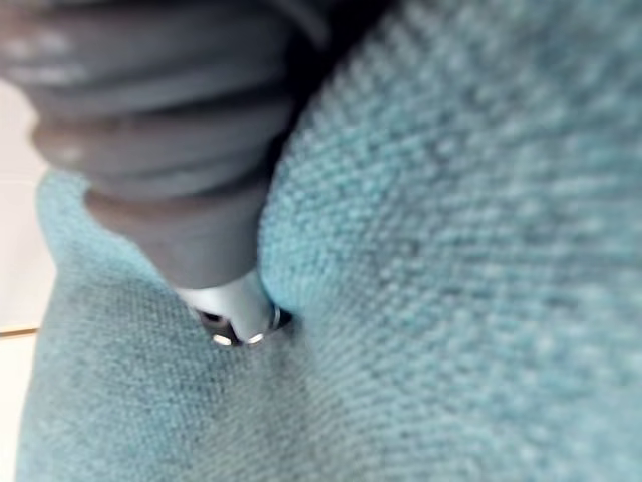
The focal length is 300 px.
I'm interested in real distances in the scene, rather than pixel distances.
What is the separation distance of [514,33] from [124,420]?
0.133 metres

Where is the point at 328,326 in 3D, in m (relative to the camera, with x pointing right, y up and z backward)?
(0.004, -0.018, -0.073)

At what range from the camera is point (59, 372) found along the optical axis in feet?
0.376

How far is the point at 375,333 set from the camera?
61mm

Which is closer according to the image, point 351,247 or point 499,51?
point 499,51

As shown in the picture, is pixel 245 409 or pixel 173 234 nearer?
pixel 173 234

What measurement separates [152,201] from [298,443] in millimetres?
69

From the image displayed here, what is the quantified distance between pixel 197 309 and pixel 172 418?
0.121ft

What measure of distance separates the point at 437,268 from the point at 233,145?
0.046 meters

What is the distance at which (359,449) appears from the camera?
0.065 m

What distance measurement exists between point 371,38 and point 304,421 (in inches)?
3.35

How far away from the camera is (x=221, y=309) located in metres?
0.087

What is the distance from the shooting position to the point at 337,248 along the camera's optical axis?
0.067m

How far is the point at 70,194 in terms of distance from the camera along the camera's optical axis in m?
0.114

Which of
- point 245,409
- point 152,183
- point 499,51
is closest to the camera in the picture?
point 499,51

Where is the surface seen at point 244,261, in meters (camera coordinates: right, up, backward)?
(-0.018, -0.002, -0.082)

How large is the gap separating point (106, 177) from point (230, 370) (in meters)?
0.063

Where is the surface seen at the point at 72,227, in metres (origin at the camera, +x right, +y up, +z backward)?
(-0.092, 0.010, -0.116)

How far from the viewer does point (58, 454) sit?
107mm

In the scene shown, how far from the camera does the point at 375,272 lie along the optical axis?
6.1cm

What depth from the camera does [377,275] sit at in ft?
0.199

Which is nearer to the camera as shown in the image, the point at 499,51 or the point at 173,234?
the point at 499,51

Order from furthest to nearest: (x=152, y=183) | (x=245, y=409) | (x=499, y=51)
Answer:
(x=245, y=409) → (x=152, y=183) → (x=499, y=51)
